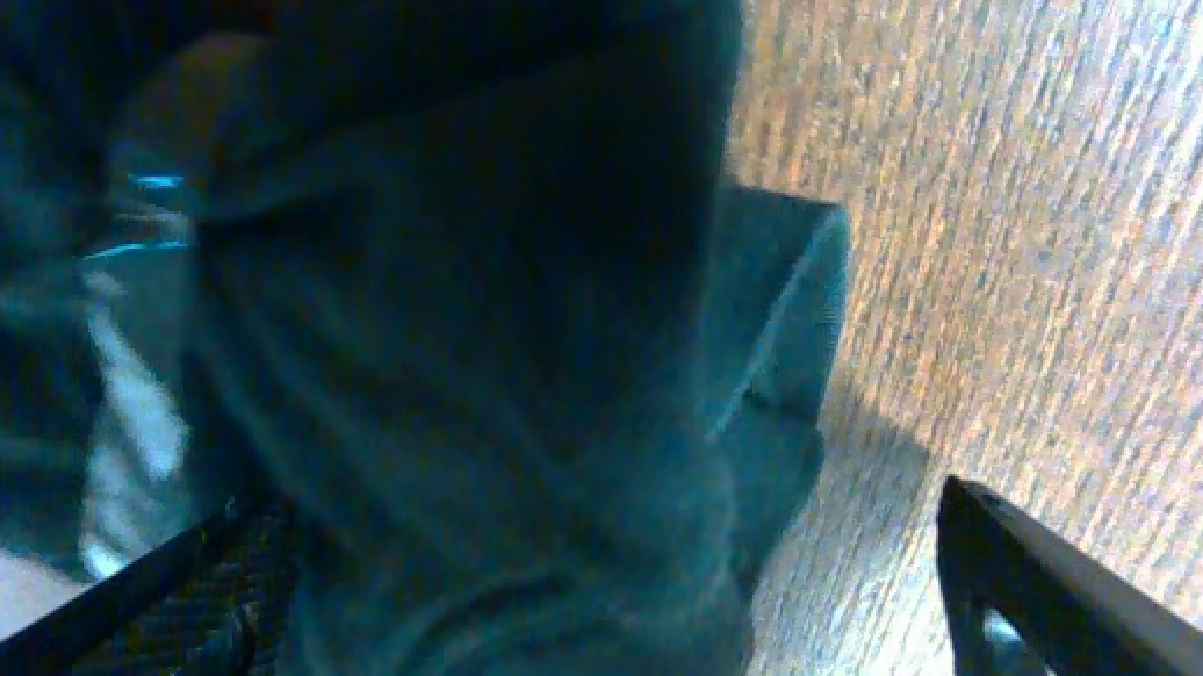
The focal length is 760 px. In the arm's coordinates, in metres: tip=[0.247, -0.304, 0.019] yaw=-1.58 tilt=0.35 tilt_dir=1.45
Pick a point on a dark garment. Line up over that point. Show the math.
Dark garment: pixel (512, 326)
Where the gripper would land: (584, 531)
Gap right in the picture ~ -0.006 m
Gap up in the picture ~ 0.030 m
Picture right, in the arm's axes = (cos(yaw), sin(yaw)) = (cos(-1.58), sin(-1.58)) = (-0.009, -1.000)
Picture up, in the arm's axes = (-sin(yaw), cos(yaw)) = (1.000, -0.009)
Move = gap right * picture right + gap up * picture up = -0.006 * (-0.009, -1.000) + 0.030 * (1.000, -0.009) = (0.030, 0.006) m
Target = tip + move = (0.247, -0.304) + (0.030, 0.006) = (0.277, -0.298) m
Distance to move = sqrt(0.030**2 + 0.006**2) = 0.031 m
Lined up already (within 0.02 m)? 0.031 >= 0.02, so no
